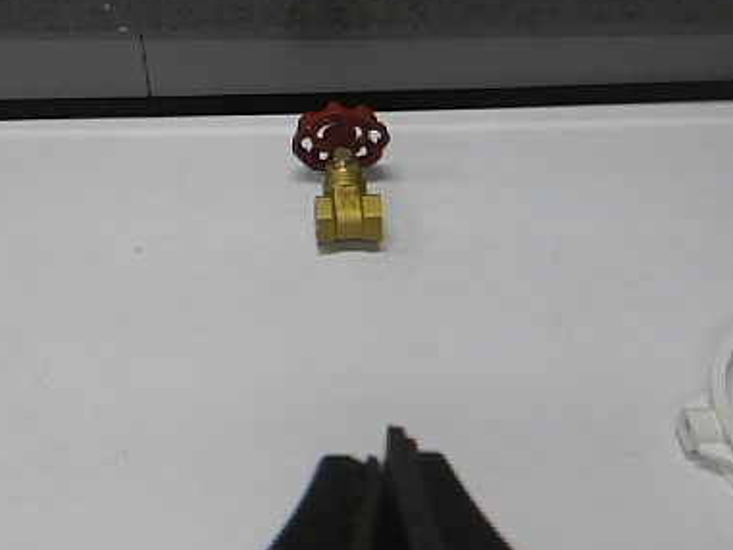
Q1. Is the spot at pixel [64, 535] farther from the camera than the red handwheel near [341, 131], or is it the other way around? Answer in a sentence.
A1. That would be the red handwheel near [341, 131].

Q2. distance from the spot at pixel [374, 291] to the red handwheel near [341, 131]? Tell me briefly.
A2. Just about 9.4 cm.

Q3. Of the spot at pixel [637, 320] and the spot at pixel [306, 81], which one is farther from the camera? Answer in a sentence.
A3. I'd go with the spot at pixel [306, 81].

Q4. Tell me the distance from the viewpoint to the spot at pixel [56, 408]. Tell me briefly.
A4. Close to 40.6 cm.

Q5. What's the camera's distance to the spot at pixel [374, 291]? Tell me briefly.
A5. Looks like 46.3 cm.

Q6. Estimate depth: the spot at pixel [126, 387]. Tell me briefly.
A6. Maybe 41.4 cm.

